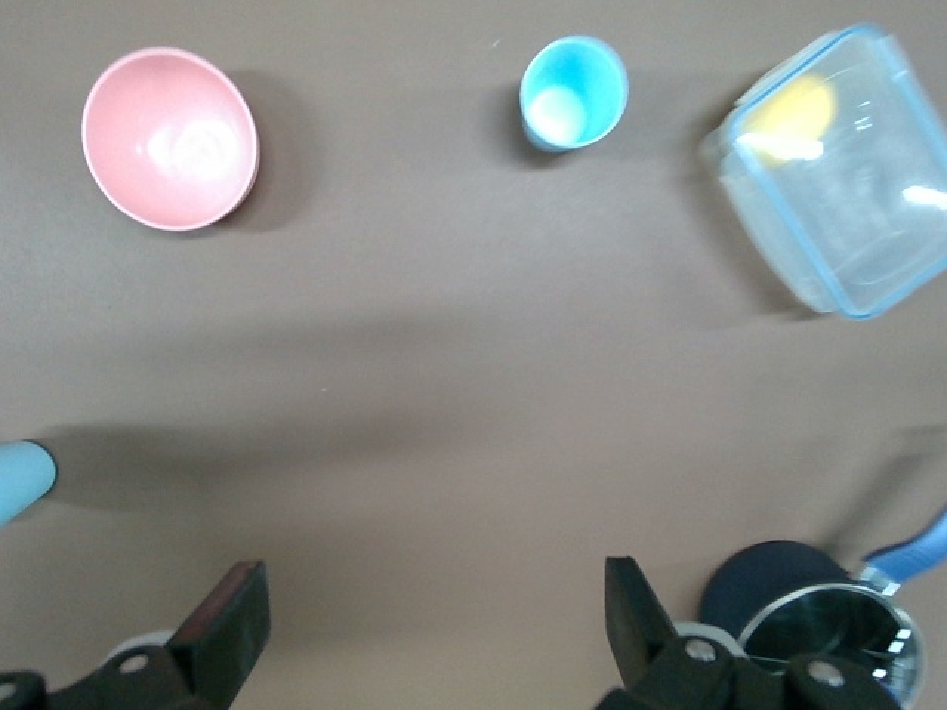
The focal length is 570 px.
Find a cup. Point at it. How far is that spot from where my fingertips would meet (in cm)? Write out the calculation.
Where the fingertips would meet: pixel (439, 565), depth ≈ 16.4 cm
Cup: pixel (573, 88), depth ≈ 48.3 cm
Ahead = object depth - fingertip depth = 48.3 - 16.4 = 31.9 cm
Right of the fingertips ≈ 9.2 cm
Down from the fingertips ≈ -28.8 cm
Straight-line distance = √(ahead² + right² + down²) = √(31.9² + 9.2² + (-28.8)²) = 44.0 cm
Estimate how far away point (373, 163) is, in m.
0.496
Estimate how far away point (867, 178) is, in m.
0.461
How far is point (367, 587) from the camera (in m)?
0.569
